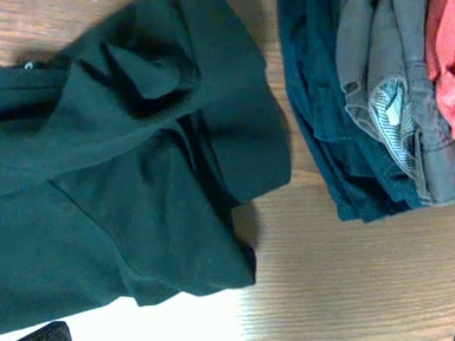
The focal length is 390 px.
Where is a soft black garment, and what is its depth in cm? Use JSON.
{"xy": [75, 163], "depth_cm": 23.9}
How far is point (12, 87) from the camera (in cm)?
26.1
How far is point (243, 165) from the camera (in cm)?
30.7
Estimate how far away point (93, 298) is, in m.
0.316
